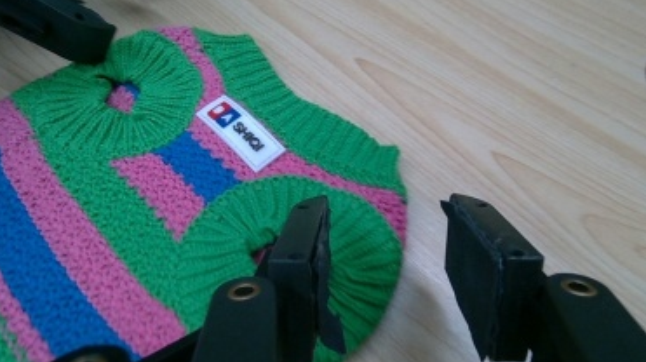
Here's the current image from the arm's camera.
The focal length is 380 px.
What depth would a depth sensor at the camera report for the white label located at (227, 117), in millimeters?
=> roughly 146 millimetres
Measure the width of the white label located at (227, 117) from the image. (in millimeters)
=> roughly 14 millimetres
